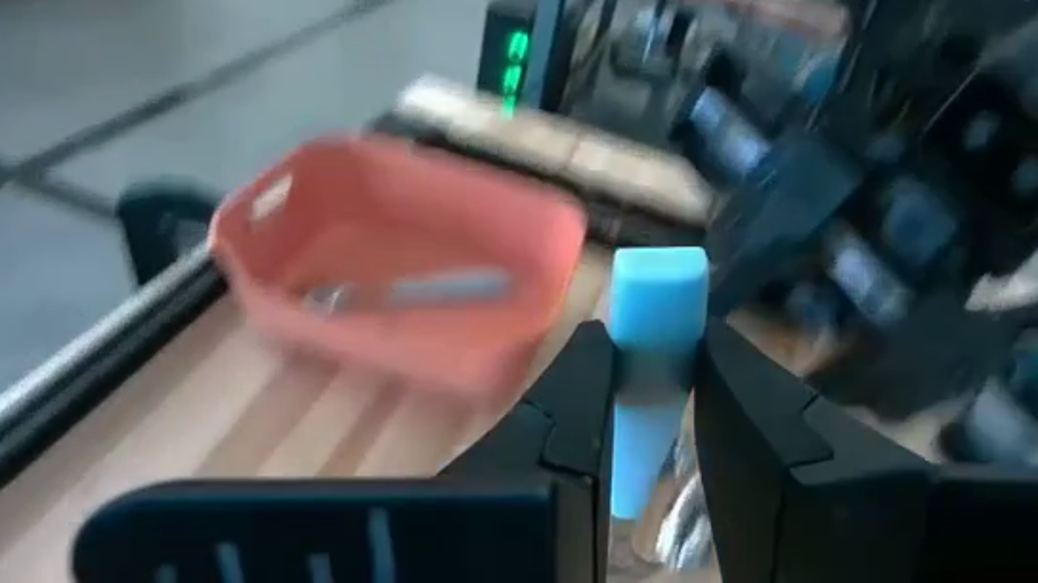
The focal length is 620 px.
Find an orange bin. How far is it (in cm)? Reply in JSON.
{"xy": [373, 211], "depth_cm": 46.2}
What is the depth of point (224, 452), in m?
0.324
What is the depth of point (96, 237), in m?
1.510
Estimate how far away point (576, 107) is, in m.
2.227
